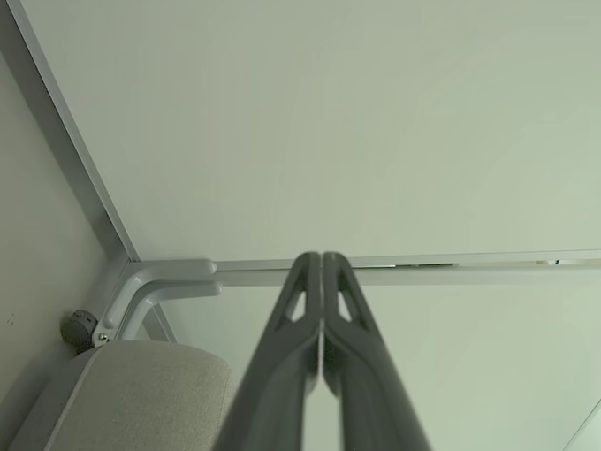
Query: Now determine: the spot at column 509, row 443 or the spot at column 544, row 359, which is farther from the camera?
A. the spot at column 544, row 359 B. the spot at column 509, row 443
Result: B
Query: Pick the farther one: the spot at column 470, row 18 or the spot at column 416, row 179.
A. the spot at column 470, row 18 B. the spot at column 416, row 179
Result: B
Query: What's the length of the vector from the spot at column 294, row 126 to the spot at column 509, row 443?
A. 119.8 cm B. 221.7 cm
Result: A
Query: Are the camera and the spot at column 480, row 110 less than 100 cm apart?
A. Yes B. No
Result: A
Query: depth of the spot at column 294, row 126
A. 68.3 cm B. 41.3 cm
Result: A
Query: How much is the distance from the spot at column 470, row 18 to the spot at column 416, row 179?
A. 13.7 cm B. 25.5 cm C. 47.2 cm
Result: B
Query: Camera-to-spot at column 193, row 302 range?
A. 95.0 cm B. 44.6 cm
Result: A
